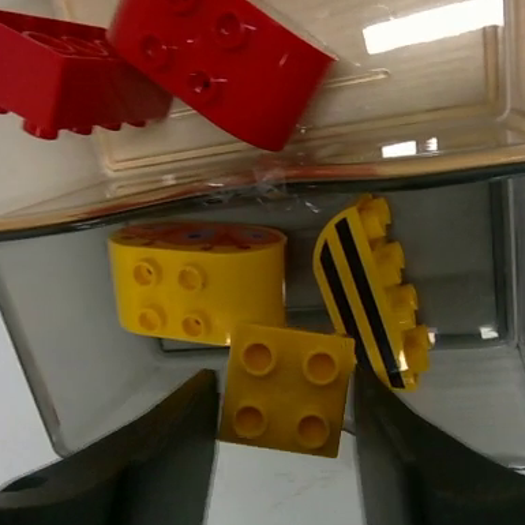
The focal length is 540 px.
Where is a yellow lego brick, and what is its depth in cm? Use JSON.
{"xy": [288, 379], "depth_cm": 13.6}
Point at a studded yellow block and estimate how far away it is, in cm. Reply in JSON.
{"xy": [357, 263], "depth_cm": 16.4}
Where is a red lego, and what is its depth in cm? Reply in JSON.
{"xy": [53, 72], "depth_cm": 13.2}
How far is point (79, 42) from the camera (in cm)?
14.7
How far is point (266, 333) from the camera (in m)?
0.136
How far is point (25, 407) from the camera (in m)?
0.273
